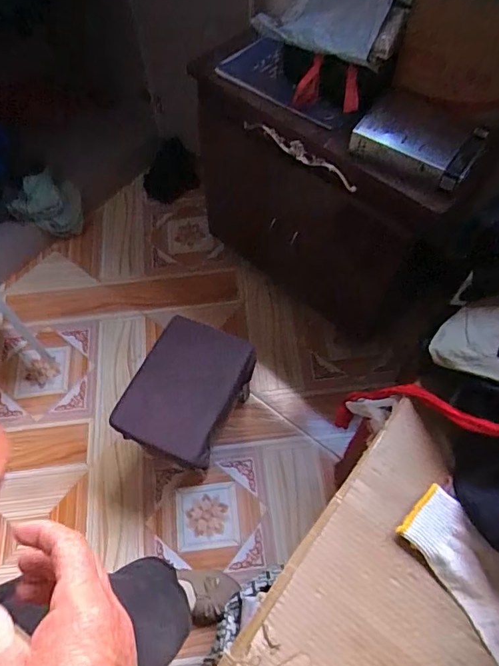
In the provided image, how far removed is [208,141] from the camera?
115.4cm

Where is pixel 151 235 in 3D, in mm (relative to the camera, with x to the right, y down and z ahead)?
(-308, -307, 1496)

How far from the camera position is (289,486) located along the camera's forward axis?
113.9 cm

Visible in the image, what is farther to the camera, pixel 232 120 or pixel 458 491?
pixel 232 120

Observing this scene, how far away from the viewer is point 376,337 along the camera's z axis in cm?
129.1

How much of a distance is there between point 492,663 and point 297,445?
66.7cm

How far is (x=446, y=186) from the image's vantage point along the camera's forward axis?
0.768 meters

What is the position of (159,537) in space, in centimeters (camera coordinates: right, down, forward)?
(-20.8, 47.2, 110.1)

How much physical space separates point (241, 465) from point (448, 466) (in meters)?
0.605

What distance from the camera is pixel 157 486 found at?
45.53 inches

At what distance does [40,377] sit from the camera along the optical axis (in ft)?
4.290

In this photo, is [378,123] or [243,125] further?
[243,125]

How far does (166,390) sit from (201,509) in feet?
1.150

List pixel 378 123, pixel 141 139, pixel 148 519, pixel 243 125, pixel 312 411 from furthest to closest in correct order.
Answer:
pixel 141 139
pixel 312 411
pixel 148 519
pixel 243 125
pixel 378 123

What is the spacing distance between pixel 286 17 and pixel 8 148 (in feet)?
4.236

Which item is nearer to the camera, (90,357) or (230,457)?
(230,457)

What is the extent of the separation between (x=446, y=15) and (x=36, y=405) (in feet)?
4.052

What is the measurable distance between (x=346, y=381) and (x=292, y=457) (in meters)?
0.250

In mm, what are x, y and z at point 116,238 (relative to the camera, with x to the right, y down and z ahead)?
(-417, -298, 1499)

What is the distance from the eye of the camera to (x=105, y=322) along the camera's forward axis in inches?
54.62

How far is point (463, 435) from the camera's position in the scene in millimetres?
657

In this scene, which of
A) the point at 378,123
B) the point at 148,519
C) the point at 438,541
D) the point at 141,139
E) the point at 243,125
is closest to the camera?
the point at 438,541

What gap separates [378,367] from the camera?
4.193ft
